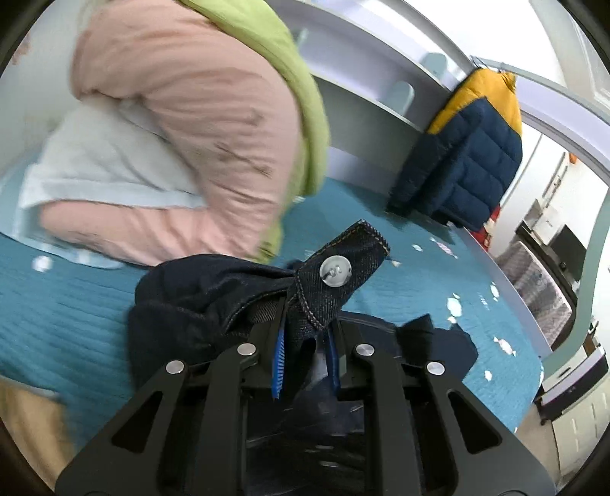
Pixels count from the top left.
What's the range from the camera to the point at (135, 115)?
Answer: 23.8 centimeters
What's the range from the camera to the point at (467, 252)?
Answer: 103.5 centimeters
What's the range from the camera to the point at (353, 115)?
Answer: 81.0 centimeters
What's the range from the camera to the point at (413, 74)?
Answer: 67.4 centimeters
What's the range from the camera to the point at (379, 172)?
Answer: 101.3 centimeters
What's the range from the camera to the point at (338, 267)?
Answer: 9.9 centimeters
